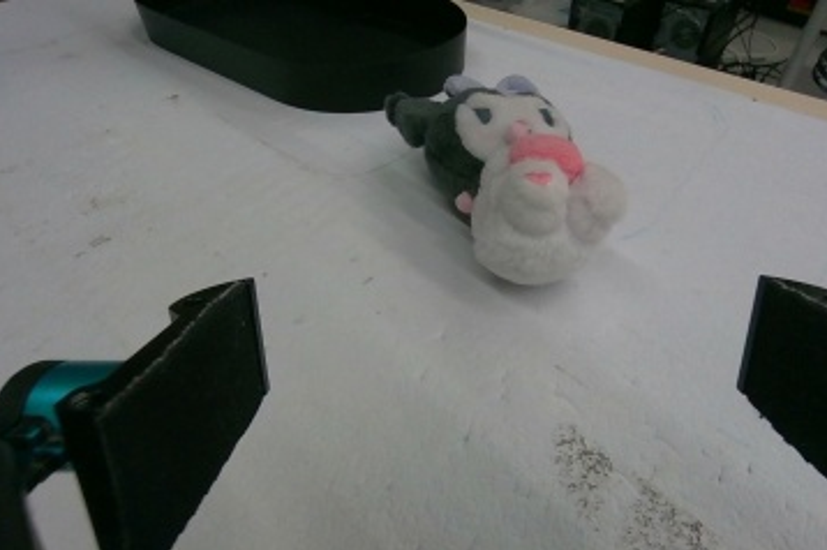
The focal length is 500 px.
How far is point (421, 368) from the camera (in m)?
0.176
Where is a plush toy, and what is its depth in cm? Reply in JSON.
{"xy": [539, 199], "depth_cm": 16.5}
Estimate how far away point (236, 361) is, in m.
0.080
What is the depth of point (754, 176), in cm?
26.5
